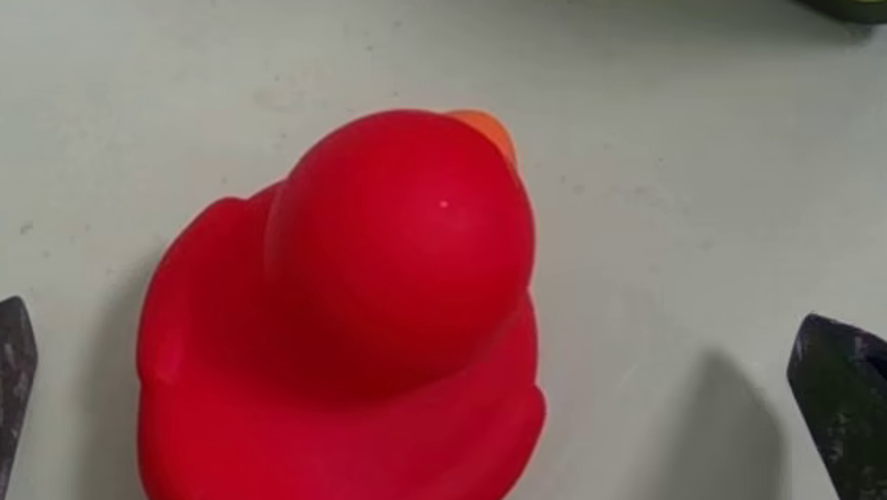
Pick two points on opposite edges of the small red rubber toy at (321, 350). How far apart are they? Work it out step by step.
Real size: about 4.3 cm
Edge pixels: (138, 362), (534, 337)
Size in the image = sqrt((534 - 138)^2 + (362 - 337)^2) = 397 px
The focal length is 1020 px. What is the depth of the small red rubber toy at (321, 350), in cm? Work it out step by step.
Depth = focal length * real size / size in the image = 1020 * 4.3 / 397 = 11.0 cm
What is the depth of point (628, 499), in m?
0.127
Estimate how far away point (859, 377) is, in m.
0.104
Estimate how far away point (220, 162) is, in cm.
13.4
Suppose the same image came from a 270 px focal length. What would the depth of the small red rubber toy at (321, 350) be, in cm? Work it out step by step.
Depth = focal length * real size / size in the image = 270 * 4.3 / 397 = 2.9 cm
